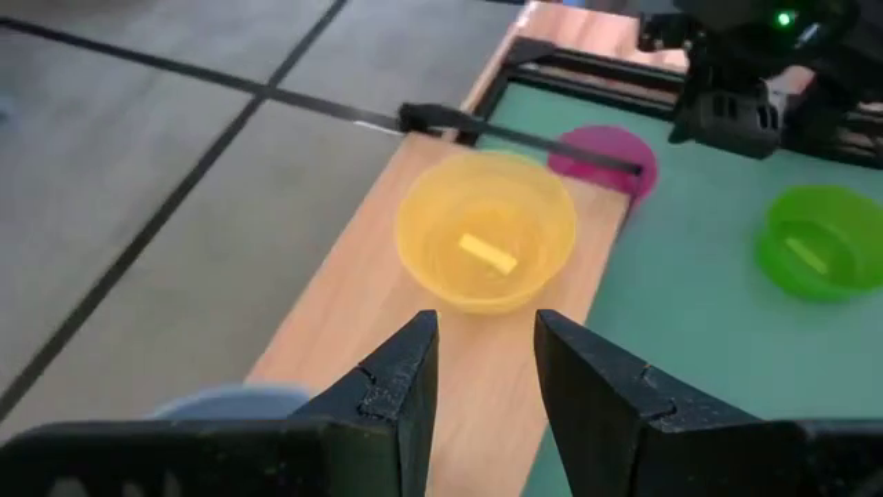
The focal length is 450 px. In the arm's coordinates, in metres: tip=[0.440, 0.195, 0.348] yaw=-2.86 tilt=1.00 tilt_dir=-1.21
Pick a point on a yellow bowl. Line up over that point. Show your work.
Yellow bowl: pixel (483, 291)
Spot straight below the gripper: (505, 477)
Error right in the picture ≈ -0.006 m
Error up in the picture ≈ 0.117 m
Picture right, in the arm's axes = (cos(yaw), sin(yaw)) = (cos(-2.86), sin(-2.86)) = (-0.961, -0.278)
Picture up, in the arm's axes = (-sin(yaw), cos(yaw)) = (0.278, -0.961)
Move = error right * picture right + error up * picture up = -0.006 * (-0.961, -0.278) + 0.117 * (0.278, -0.961) = (0.038, -0.111) m
Target = tip + move = (0.440, 0.195) + (0.038, -0.111) = (0.478, 0.084) m
Distance to move = sqrt(0.038^2 + (-0.111)^2) = 0.117 m
Already lined up (within 0.02 m)? 0.117 >= 0.02, so no
